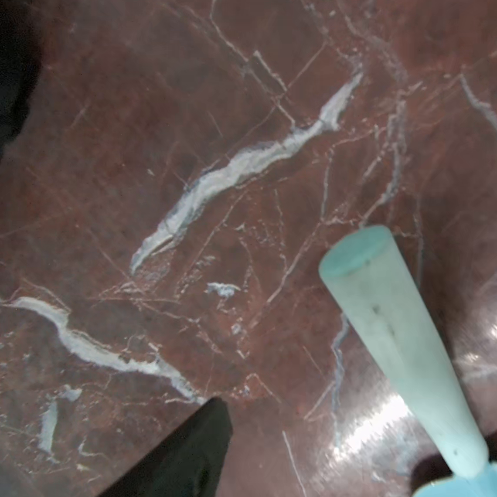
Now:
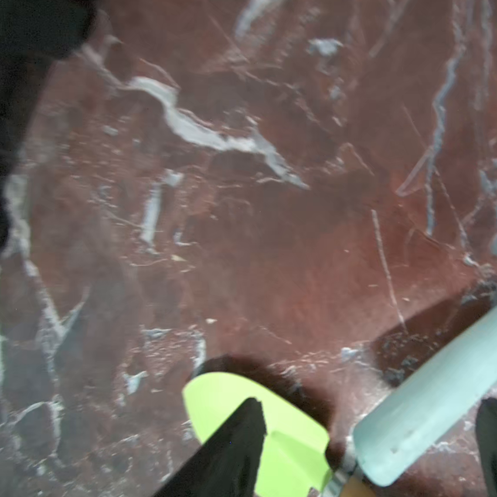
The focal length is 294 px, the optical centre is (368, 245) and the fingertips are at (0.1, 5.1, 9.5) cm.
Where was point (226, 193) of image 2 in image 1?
[131, 410]
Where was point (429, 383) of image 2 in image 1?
out of view
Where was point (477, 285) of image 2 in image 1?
out of view
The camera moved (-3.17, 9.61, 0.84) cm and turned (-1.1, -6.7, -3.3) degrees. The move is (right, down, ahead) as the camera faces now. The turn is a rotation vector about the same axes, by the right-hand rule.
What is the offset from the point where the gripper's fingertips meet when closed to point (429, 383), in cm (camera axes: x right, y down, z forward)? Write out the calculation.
Match in image 1: out of view, so can't triangulate
Depth by eye ≈ 12.3 cm
Right of the camera ≈ 2.6 cm
Down from the camera ≈ 5.4 cm
Offset = (right, down, depth) - fingertips = (2.6, 5.4, 12.3) - (0.1, 5.1, 9.5) = (2.5, 0.3, 2.8) cm
Is that point where the fingertips would close? no
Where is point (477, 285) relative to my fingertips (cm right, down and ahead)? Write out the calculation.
Match in image 1: out of view, so can't triangulate
Depth by eye ≈ 13.7 cm
Right of the camera = (x - centre x) * depth / focal length = (477 - 368) * 13.7 / 294 = 5.1 cm
Down from the camera = (y - centre y) * depth / focal length = (285 - 245) * 13.7 / 294 = 1.9 cm
Offset = (right, down, depth) - fingertips = (5.1, 1.9, 13.7) - (0.1, 5.1, 9.5) = (5.0, -3.2, 4.2) cm
Is that point where the fingertips would close? no
